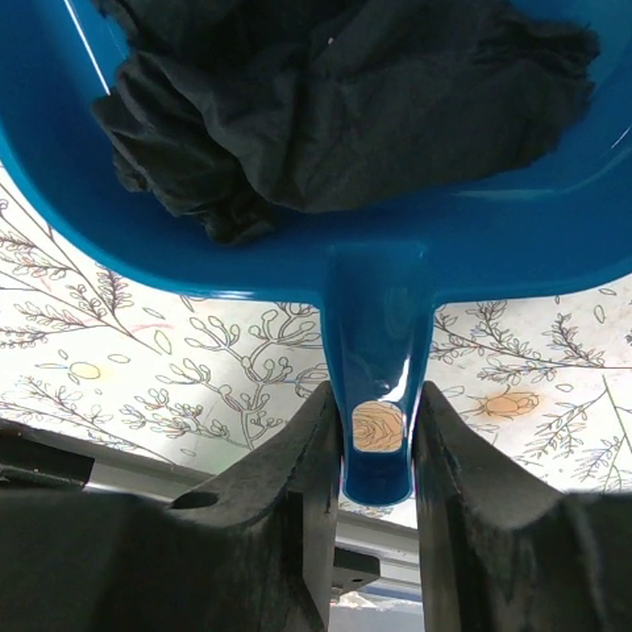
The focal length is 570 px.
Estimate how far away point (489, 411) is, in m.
0.211
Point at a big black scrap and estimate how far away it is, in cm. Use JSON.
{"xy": [344, 92], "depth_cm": 9.1}
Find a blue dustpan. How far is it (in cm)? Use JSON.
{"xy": [554, 198], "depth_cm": 11.3}
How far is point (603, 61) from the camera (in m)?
0.104
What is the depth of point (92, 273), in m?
0.149
